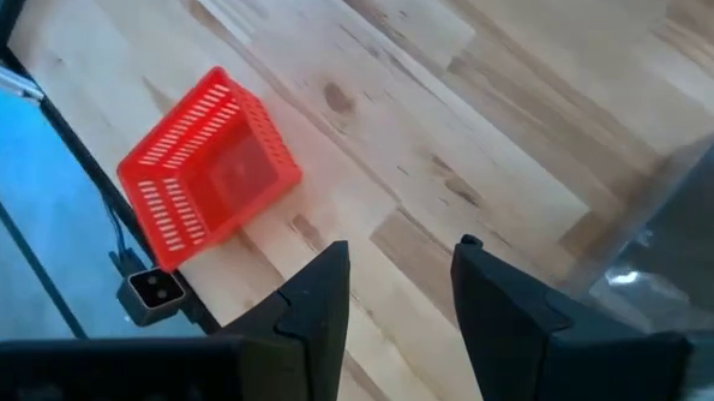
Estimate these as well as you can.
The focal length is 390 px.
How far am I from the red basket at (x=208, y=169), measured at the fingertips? 324 mm
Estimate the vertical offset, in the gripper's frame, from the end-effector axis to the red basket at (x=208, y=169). down: 61 mm
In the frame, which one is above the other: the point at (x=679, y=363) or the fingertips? the fingertips
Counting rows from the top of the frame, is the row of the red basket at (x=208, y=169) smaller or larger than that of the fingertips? smaller
